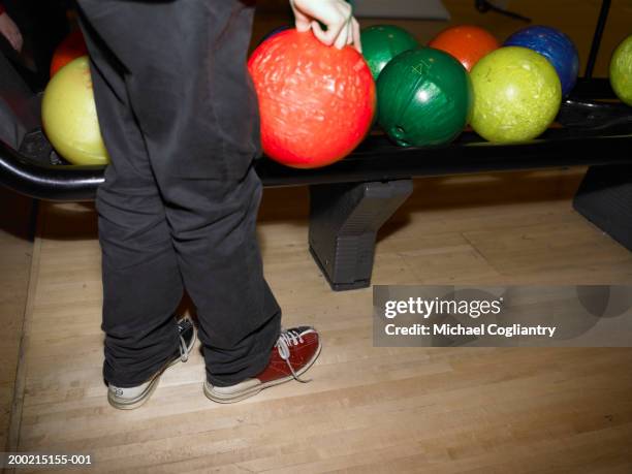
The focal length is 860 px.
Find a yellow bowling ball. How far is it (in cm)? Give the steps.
Location: (73, 115)
Endpoints: (65, 65), (82, 163)
Size in the image = sqrt((82 - 65)**2 + (163 - 65)**2) = 99 px
Physical size ~ 19.0 cm
Distance = focal length * physical size / size in the image = 860 * 19.0 / 99 = 165.1 cm
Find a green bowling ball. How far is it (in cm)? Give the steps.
Location: (423, 98)
Endpoints: (407, 146), (440, 51)
Size in the image = sqrt((440 - 407)**2 + (146 - 51)**2) = 101 px
Physical size ~ 20.2 cm
Distance = focal length * physical size / size in the image = 860 * 20.2 / 101 = 172.0 cm
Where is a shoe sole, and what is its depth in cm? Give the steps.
Location: (258, 387)
Endpoints: (213, 401), (319, 354)
Size in the image = sqrt((319 - 213)**2 + (401 - 354)**2) = 116 px
Physical size ~ 23.1 cm
Distance = focal length * physical size / size in the image = 860 * 23.1 / 116 = 171.3 cm
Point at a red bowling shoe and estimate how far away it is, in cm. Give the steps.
Location: (278, 368)
Endpoints: (214, 401), (319, 338)
Size in the image = sqrt((319 - 214)**2 + (401 - 338)**2) = 122 px
Physical size ~ 25.4 cm
Distance = focal length * physical size / size in the image = 860 * 25.4 / 122 = 179.0 cm
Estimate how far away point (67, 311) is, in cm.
193.3
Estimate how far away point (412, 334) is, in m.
1.926
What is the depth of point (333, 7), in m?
1.437
